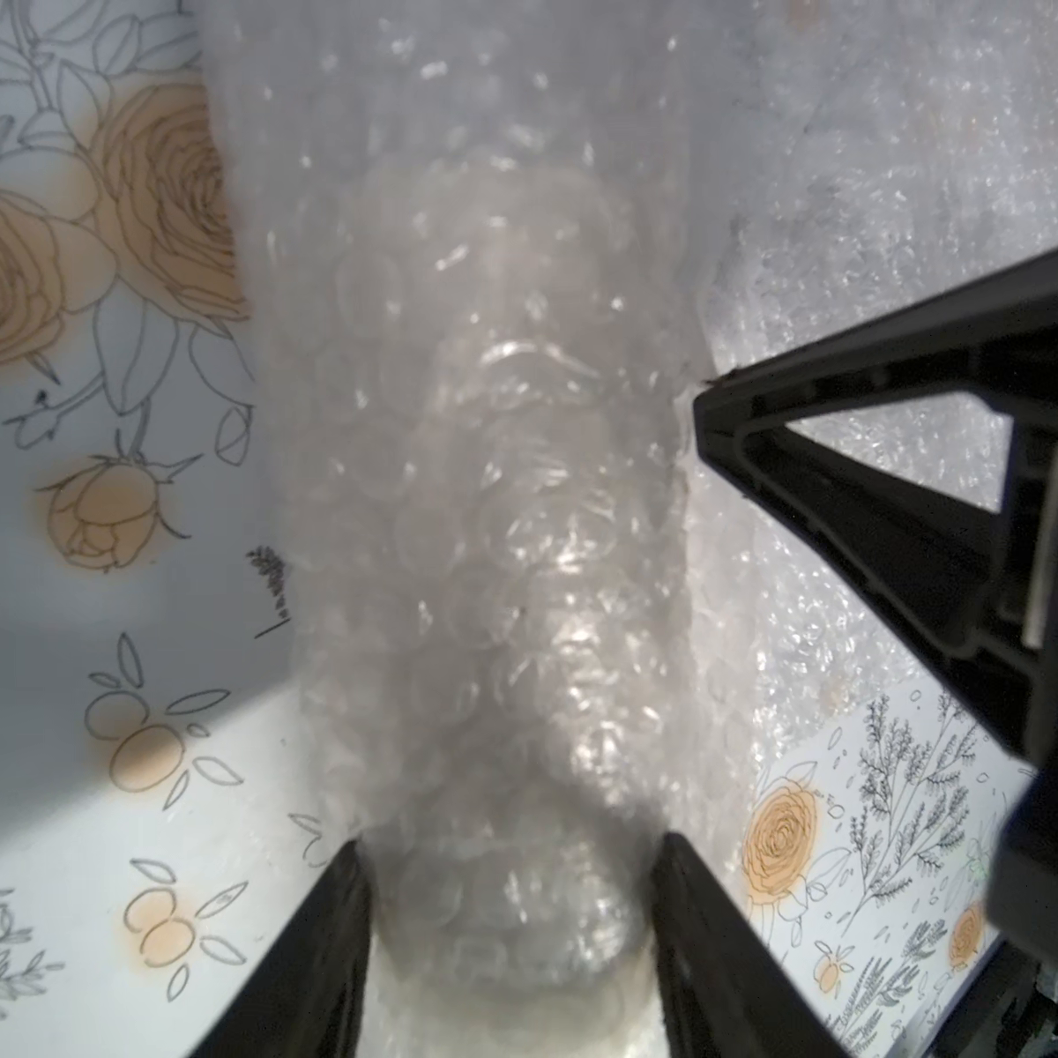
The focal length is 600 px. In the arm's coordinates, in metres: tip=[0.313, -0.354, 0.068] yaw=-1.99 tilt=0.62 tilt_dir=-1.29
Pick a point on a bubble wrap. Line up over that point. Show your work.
Bubble wrap: at (575, 637)
Where the gripper would land: (503, 861)
Gap right in the image: about 0.008 m
Gap up in the image: about 0.035 m
Image right, in the arm's axes = (cos(yaw), sin(yaw)) = (cos(-1.99), sin(-1.99)) = (-0.407, -0.913)
Image up, in the arm's axes = (-sin(yaw), cos(yaw)) = (0.913, -0.407)
Move = gap right * image right + gap up * image up = 0.008 * (-0.407, -0.913) + 0.035 * (0.913, -0.407) = (0.029, -0.022) m
New position = tip + move = (0.313, -0.354) + (0.029, -0.022) = (0.342, -0.376) m
Length of the move = sqrt(0.029^2 + (-0.022)^2) = 0.036 m
Lined up to begin with (within 0.02 m)? 0.036 >= 0.02, so no
